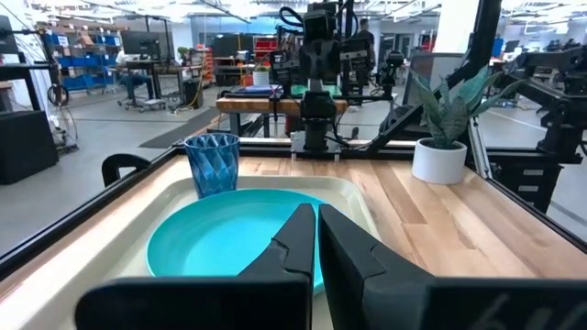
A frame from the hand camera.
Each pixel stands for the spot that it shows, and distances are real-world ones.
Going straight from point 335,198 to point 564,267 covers thirty-two centimetres.
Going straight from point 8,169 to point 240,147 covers three hundred three centimetres.
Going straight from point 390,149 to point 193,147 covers fifty centimetres.
